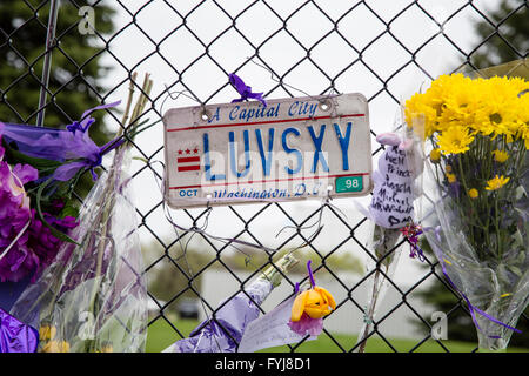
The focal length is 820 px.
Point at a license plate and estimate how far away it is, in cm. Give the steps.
Position in the image: (267, 150)
Opposite edges: (166, 160), (370, 143)
Span in pixels = sqrt((370 - 166)^2 + (160 - 143)^2) = 205 px
Physical span ≈ 30.7 cm
Distance = focal length * physical span / span in pixels = 820 * 30.7 / 205 = 122.8 cm
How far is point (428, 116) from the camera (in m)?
1.10
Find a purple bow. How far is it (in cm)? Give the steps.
Position in the image: (245, 91)
Opposite edges: (229, 78), (266, 106)
Span in pixels = sqrt((266 - 229)^2 + (106 - 78)^2) = 46 px
Physical span ≈ 6.9 cm
Distance = focal length * physical span / span in pixels = 820 * 6.9 / 46 = 123.0 cm
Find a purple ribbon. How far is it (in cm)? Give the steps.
Position in the image: (467, 300)
Opposite edges: (423, 228), (497, 337)
Span in pixels = sqrt((497 - 423)^2 + (337 - 228)^2) = 132 px
Physical span ≈ 17.9 cm
Distance = focal length * physical span / span in pixels = 820 * 17.9 / 132 = 111.2 cm
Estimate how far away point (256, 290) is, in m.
1.23
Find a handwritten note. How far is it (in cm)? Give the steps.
Position in the image: (393, 189)
Opposite edges: (390, 227), (394, 146)
Span in pixels = sqrt((394 - 390)^2 + (227 - 146)^2) = 81 px
Physical span ≈ 11.6 cm
Distance = focal length * physical span / span in pixels = 820 * 11.6 / 81 = 117.4 cm
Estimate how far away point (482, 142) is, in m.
1.10
